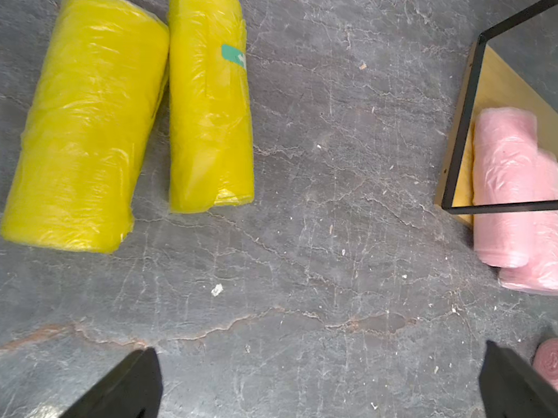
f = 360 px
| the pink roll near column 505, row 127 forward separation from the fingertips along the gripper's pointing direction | 27.2 cm. |
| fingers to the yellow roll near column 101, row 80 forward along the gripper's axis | 13.0 cm. |
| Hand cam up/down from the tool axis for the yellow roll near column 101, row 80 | Up. |
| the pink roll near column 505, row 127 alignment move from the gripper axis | 18.8 cm to the right and 3.7 cm down. |
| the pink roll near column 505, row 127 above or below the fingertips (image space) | Above. |
